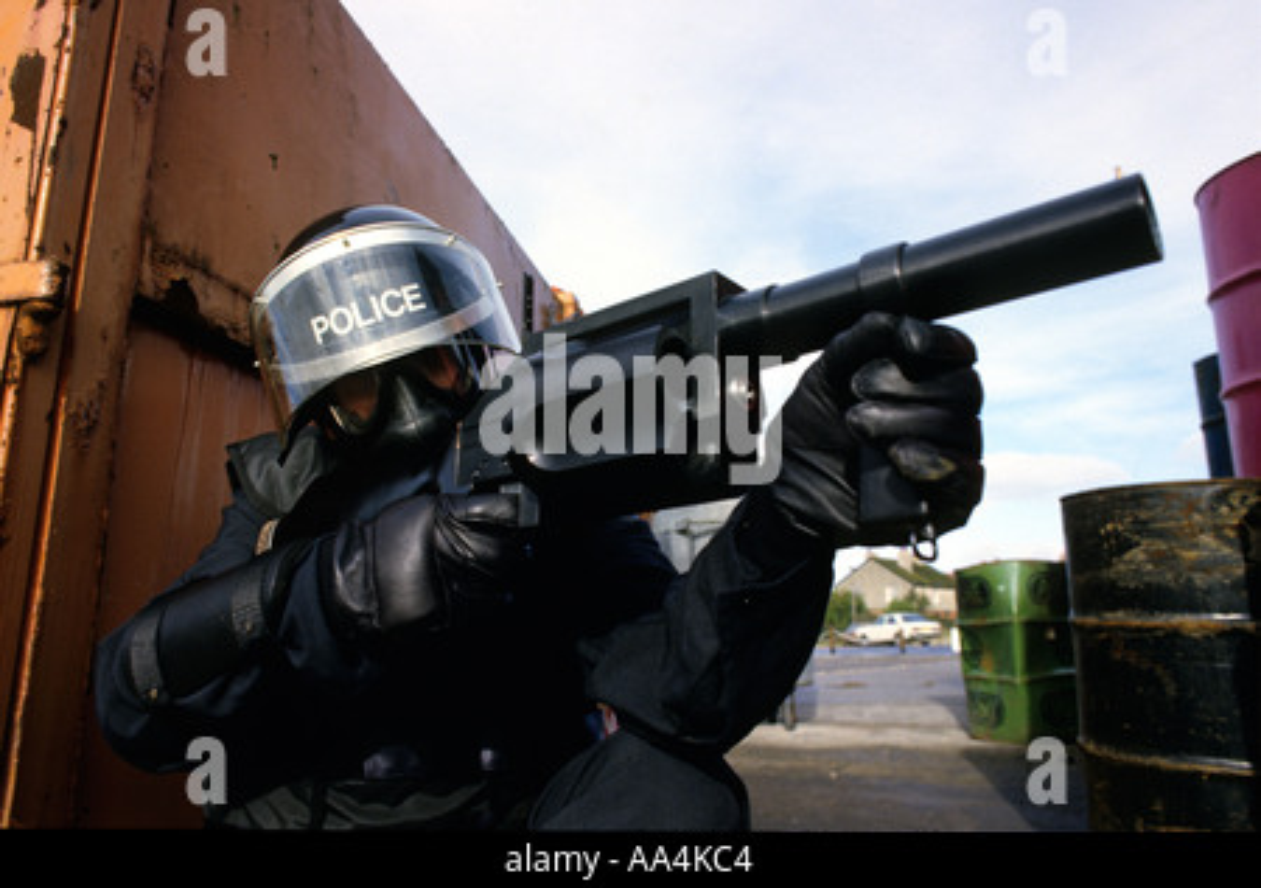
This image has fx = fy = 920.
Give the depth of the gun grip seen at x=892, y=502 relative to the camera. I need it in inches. roughly 25.8 inches
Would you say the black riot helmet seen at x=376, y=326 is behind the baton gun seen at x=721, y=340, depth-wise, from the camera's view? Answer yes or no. yes
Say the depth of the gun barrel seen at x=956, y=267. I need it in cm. roughly 65.0 centimeters
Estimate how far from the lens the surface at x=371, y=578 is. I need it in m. roughly 0.840 meters
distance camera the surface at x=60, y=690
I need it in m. roughly 0.875 meters
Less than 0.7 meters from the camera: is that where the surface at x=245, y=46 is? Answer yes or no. no
